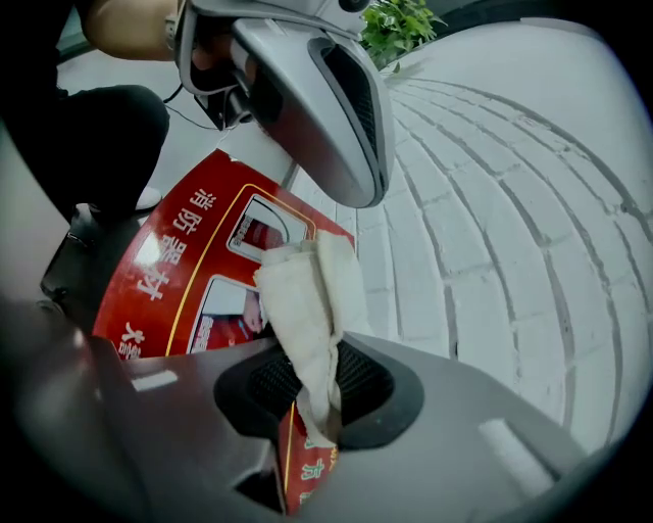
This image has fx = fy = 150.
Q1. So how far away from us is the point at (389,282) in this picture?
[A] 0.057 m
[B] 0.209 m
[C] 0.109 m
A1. [B] 0.209 m

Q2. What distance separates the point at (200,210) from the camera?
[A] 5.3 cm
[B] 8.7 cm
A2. [B] 8.7 cm

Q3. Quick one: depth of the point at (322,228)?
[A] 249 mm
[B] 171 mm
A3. [B] 171 mm

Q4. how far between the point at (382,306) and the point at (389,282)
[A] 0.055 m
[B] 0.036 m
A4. [B] 0.036 m

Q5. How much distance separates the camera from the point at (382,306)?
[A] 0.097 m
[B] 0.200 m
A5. [B] 0.200 m

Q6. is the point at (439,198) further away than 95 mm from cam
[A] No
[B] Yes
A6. [B] Yes

